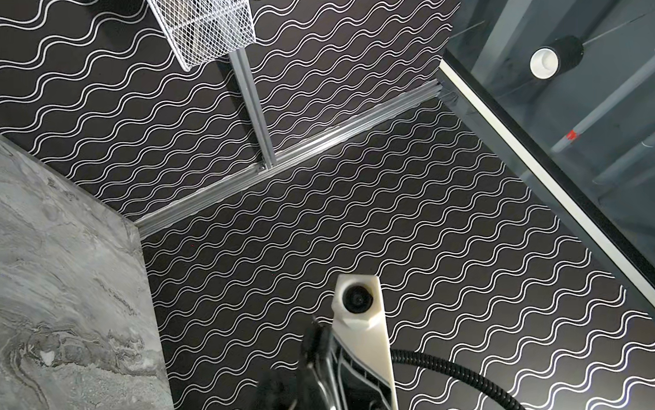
### the depth at point (621,401)?
~593 mm

### what is distance of point (147,231) to the camera
~746 mm

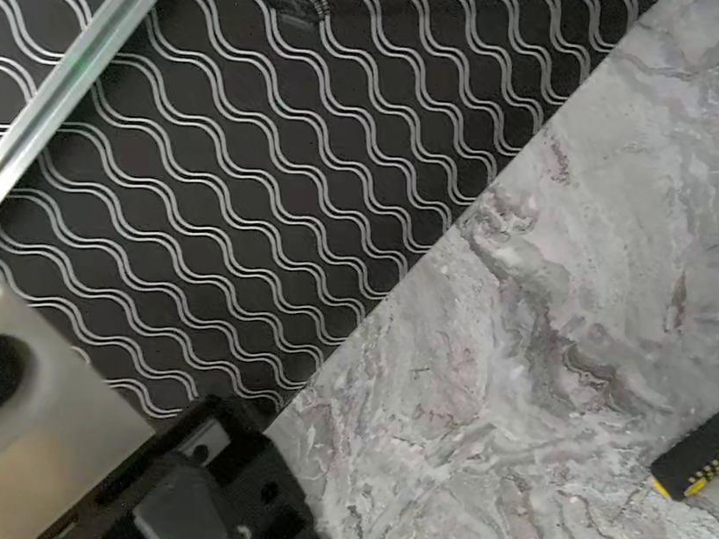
### the depth at point (174,367)?
~728 mm

### what is distance of point (257,439) to the camera
~188 mm

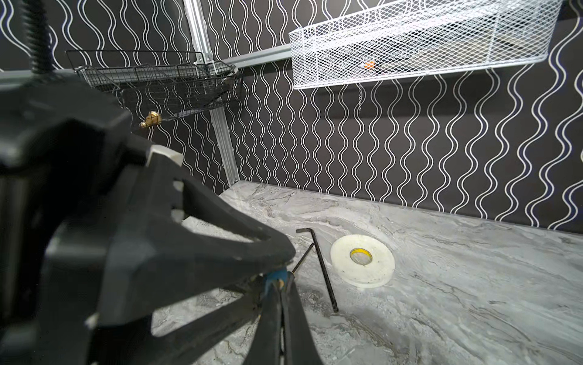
### the depth at point (211,162)?
~784 mm

### what is distance of point (275,173) to the camera
~770 mm

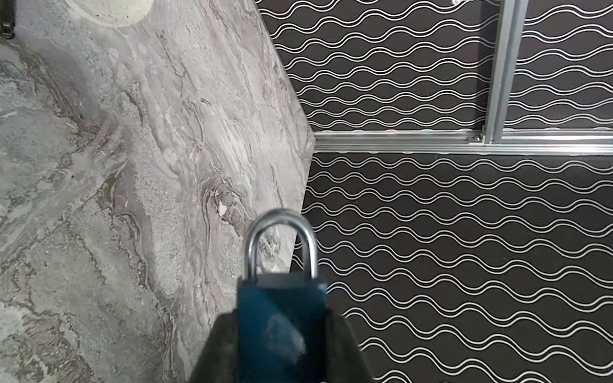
### the depth at point (568,185)?
~716 mm

### what is distance of point (17,116) to the camera
~240 mm

